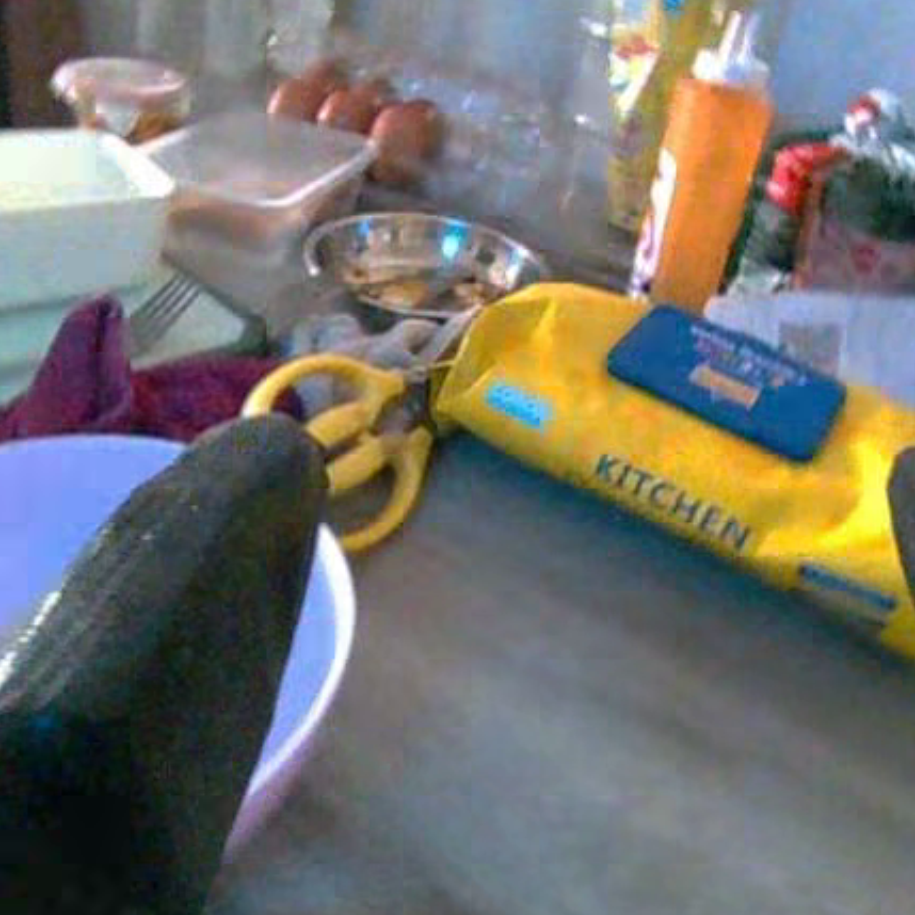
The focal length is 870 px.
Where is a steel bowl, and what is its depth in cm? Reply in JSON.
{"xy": [408, 265], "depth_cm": 52.5}
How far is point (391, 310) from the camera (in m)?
0.451
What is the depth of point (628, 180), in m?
0.622
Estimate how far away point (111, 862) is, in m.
0.060
